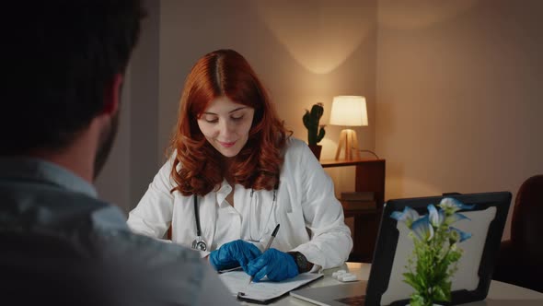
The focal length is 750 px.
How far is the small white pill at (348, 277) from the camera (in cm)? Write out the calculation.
Endpoints: (339, 277), (357, 277)
Actual size ≈ 5.0 cm
Size in pixels = 357 − 339 = 18 px
Depth = focal length × actual size ÷ size in pixels = 750 × 5.0 ÷ 18 = 208.3 cm
